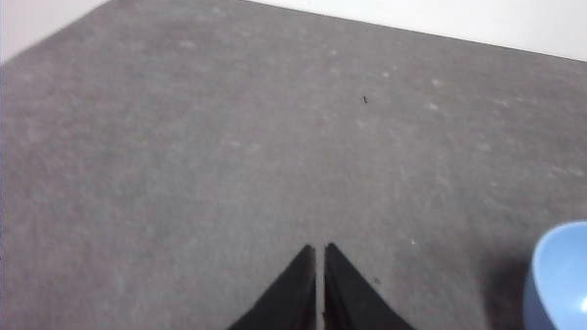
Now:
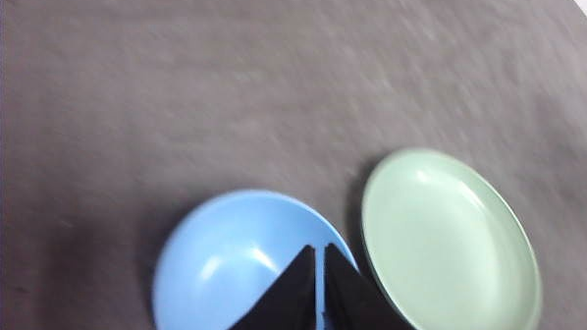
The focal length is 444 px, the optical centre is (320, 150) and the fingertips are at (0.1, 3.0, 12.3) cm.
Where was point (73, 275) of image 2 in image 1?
[420, 281]
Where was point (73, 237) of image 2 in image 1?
[419, 253]
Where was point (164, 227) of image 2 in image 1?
[502, 269]
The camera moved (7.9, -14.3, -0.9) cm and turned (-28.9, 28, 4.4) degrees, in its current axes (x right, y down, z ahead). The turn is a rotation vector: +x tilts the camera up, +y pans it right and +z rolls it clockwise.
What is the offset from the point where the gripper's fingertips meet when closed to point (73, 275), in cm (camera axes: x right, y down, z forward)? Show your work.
Same point in image 1: (420, 281)
Lens distortion: small
With the camera's turn undone = (420, 281) rotated by (28.9, -28, -4.4) degrees = (195, 48)
Disparity in y = 48 − 275 = -227 px
Pixels from centre = 48 − 150 = -102 px
Depth = (focal length × move down − pixels from centre × move ahead) / disparity = (444 × (-14.3) − (-102) × (-0.9)) / (-227) = (-6349.2 − 91.8) / (-227) = -6441 / (-227) = 28.4 cm
Right of the camera = (x − centre x) × depth / focal length = (73 − 320) × 28.4 / 444 = -15.8 cm
Down from the camera = (y − centre y) × depth / focal length = (275 − 150) × 28.4 / 444 = 8.0 cm
From the fingertips = (right, down, depth) − fingertips = (-15.8, 8.0, 28.4) − (0.1, 3.0, 12.3) = (-15.9, 5.0, 16.1) cm
Between the fingers? no
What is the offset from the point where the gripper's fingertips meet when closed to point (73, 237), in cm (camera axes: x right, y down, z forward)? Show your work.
Same point in image 1: (419, 253)
Lens distortion: small
With the camera's turn undone = (419, 253) rotated by (28.9, -28, -4.4) degrees = (191, 20)
Disparity in y = 20 − 237 = -217 px
Pixels from centre = 20 − 150 = -130 px
Depth = (focal length × move down − pixels from centre × move ahead) / disparity = (444 × (-14.3) − (-130) × (-0.9)) / (-217) = (-6349.2 − 117) / (-217) = -6466.2 / (-217) = 29.8 cm
Right of the camera ≈ -16.4 cm
Down from the camera ≈ 5.8 cm
From the fingertips = (right, down, depth) − fingertips = (-16.4, 5.8, 29.8) − (0.1, 3.0, 12.3) = (-16.5, 2.8, 17.5) cm
Between the fingers? no
